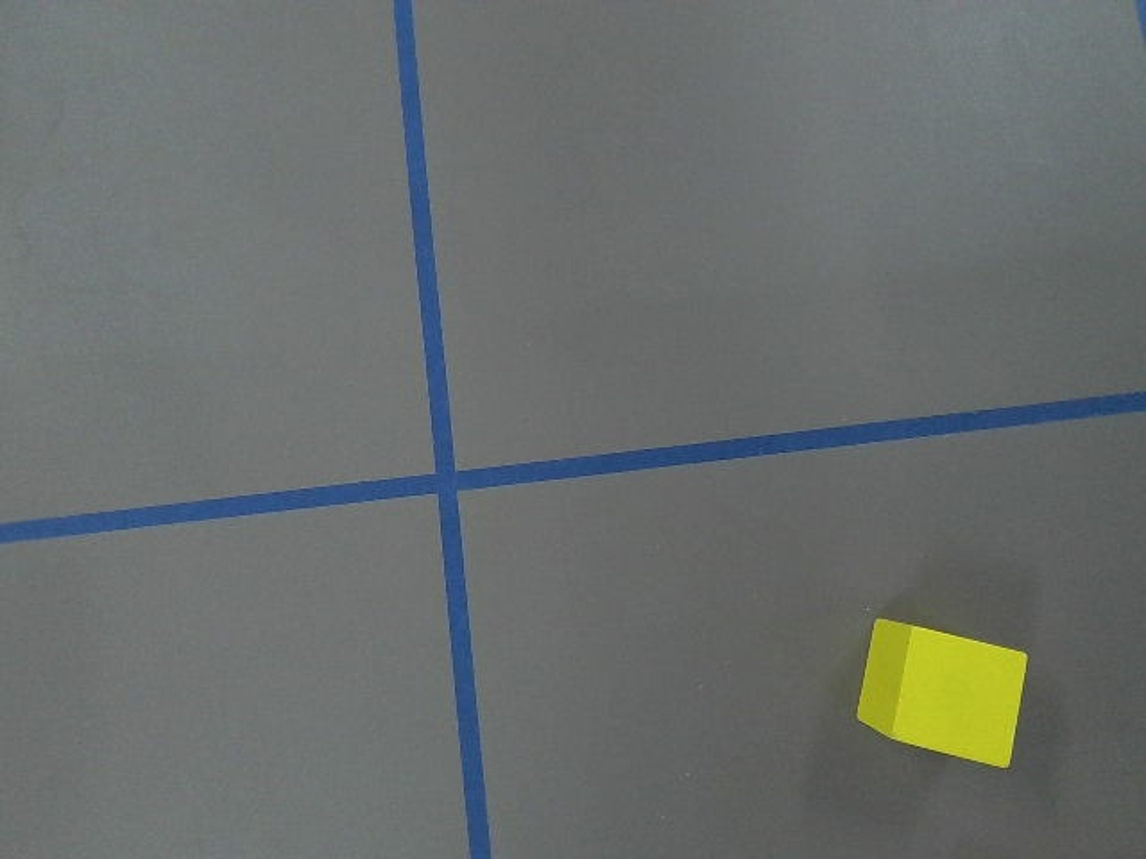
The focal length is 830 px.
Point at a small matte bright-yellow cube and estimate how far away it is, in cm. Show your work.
Location: (940, 689)
Endpoints: (928, 747), (955, 636)
Size in the image = sqrt((955 - 928)^2 + (747 - 636)^2) = 114 px
Physical size ≈ 4.9 cm
Distance from the camera = focal length * physical size / size in the image = 830 * 4.9 / 114 = 35.7 cm
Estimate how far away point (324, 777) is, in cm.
40.5
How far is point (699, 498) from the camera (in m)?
0.418
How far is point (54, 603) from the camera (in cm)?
41.9
